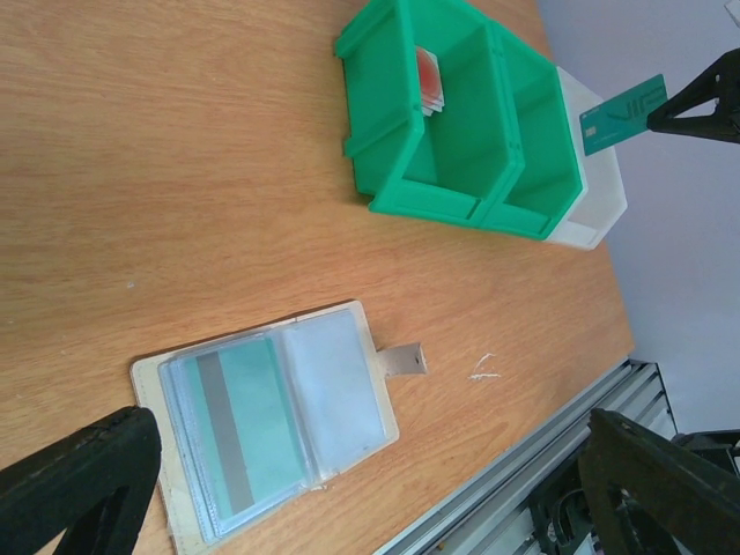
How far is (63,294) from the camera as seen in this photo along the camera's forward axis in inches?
8.45

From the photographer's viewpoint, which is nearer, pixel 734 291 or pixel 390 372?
pixel 390 372

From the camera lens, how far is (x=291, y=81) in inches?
13.25

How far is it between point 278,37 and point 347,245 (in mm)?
164

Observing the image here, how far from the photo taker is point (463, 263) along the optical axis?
1.397 ft

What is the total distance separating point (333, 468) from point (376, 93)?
0.860 ft

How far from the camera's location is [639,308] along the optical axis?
0.68 m

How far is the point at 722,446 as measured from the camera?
0.37 metres

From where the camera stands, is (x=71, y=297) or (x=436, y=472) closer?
(x=71, y=297)

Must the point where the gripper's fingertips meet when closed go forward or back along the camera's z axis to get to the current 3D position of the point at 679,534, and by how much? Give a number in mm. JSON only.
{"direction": "back", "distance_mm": 30}

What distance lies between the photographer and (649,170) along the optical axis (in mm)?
641

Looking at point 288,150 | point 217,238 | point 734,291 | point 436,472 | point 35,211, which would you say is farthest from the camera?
point 734,291

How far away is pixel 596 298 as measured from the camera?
0.60 m

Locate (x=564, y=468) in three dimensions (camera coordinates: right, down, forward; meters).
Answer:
(0.197, 0.194, 0.447)

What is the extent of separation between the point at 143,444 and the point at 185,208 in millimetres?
198

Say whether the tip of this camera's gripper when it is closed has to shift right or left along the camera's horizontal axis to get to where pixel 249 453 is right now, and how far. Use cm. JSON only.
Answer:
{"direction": "left", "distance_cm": 6.5}

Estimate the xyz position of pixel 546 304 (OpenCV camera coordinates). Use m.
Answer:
(0.205, 0.035, 0.513)

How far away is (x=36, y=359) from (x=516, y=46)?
0.44 meters

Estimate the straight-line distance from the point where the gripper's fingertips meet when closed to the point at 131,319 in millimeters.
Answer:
183

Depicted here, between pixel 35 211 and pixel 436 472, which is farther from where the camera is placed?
pixel 436 472

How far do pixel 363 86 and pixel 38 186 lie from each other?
0.753ft

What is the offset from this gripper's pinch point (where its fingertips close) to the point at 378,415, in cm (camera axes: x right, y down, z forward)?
(0.8, 6.5, 22.0)

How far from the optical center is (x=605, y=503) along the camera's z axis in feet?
0.28

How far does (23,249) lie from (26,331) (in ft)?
0.13

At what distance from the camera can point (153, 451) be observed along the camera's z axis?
3.65 inches

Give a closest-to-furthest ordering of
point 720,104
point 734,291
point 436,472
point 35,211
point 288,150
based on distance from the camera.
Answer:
point 35,211, point 288,150, point 436,472, point 720,104, point 734,291

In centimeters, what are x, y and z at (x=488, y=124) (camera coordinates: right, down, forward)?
(10.3, -12.6, 38.1)
